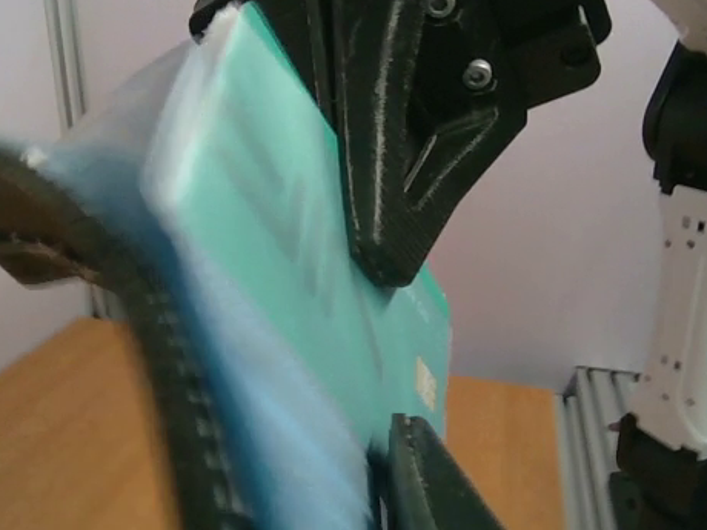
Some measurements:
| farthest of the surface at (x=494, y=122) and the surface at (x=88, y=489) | the surface at (x=88, y=489) |
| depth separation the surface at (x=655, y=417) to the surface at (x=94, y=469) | 16.6 cm |
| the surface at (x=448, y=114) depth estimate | 14.7 cm |
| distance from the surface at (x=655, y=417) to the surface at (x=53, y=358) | 73.0 cm |
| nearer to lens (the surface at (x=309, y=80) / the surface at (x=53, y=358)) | the surface at (x=309, y=80) |
